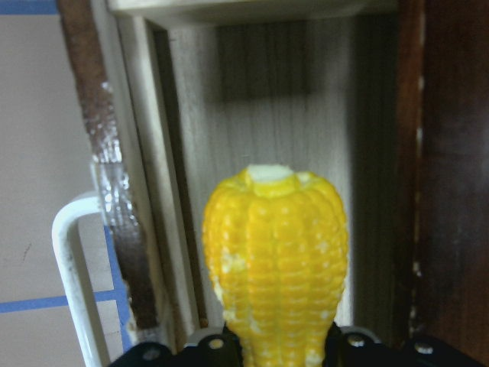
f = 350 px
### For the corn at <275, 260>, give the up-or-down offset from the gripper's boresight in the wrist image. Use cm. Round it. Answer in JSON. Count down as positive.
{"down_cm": -4}

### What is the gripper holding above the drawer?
Corn

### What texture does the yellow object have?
Rows of bumpy kernels

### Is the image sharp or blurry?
Somewhat blurry

